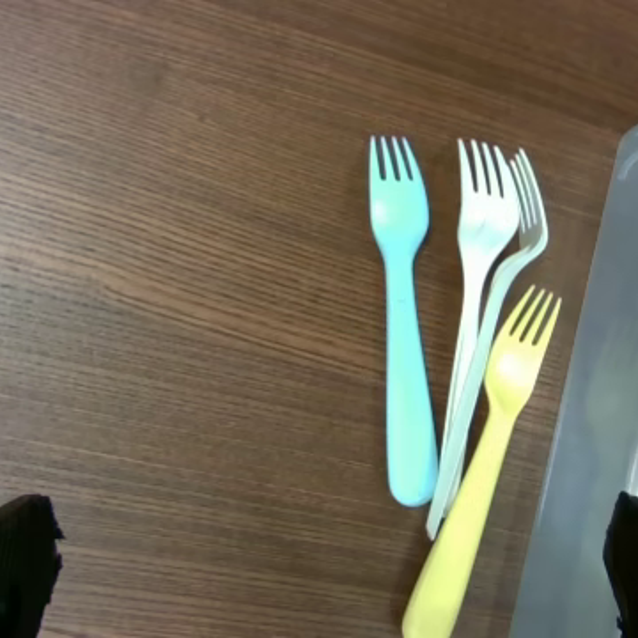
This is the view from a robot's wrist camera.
Input: Should the gripper head left in the camera's view if it wants to get sideways closer to the yellow fork at (523, 334)?
Output: no
Input: Suppose the yellow fork at (523, 334) is pushed on its left side, camera view. Does it slide toward the blue fork at (397, 195)?
Output: no
Input: If the photo were flipped upside down, which of the white fork at (532, 229) or the yellow fork at (523, 334) would end up nearer the top edge?
Output: the yellow fork
Input: Along the image's horizontal, which way should someone push the blue fork at (397, 195) to move it toward the white fork at (532, 229), left or right?
Output: right
Input: From the camera's point of view, which way should the gripper move to reach the white fork at (532, 229), right or left?
Output: right
